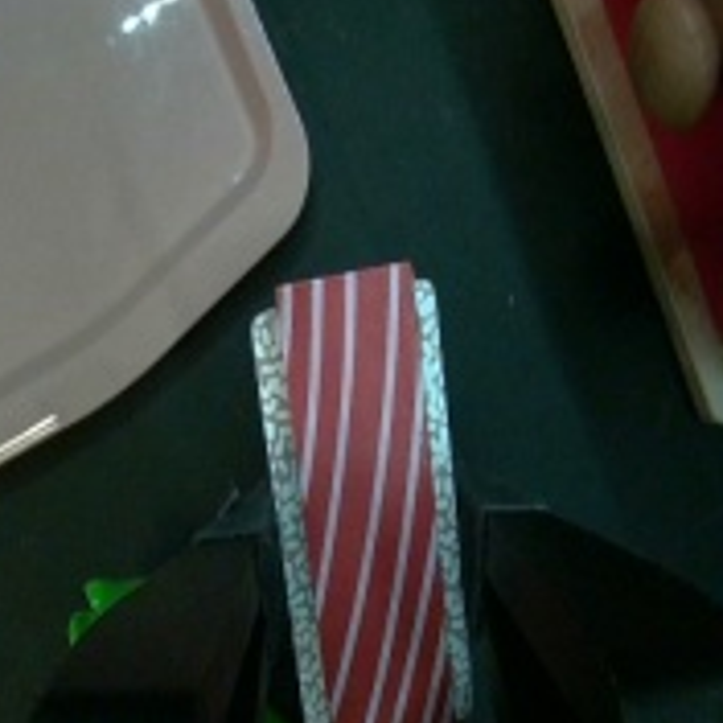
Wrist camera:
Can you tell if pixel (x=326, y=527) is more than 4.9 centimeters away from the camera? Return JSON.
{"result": true}
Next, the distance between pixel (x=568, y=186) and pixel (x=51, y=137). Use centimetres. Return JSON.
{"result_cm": 14.9}
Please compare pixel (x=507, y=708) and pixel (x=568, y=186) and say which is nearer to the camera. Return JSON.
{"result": "pixel (x=507, y=708)"}
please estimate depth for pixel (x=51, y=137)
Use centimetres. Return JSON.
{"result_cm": 18.6}
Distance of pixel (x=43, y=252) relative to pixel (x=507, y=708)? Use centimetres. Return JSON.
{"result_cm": 15.6}
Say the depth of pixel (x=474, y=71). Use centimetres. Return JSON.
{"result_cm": 18.9}
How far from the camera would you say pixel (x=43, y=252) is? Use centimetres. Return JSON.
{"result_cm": 18.6}
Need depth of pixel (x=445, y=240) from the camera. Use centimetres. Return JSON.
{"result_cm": 18.6}
